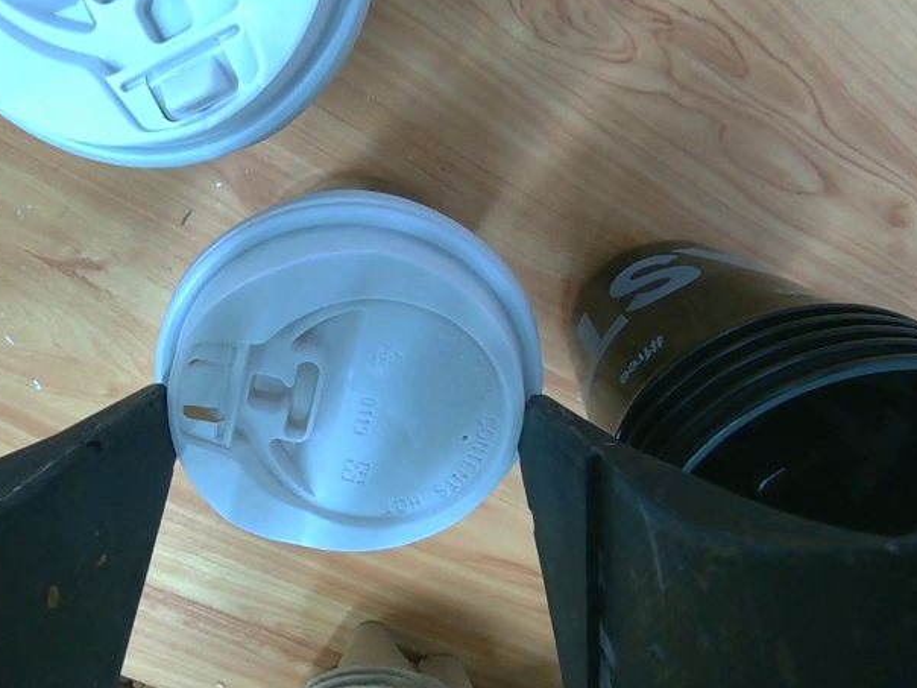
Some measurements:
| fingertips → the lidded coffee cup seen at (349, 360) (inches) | 0.7 |
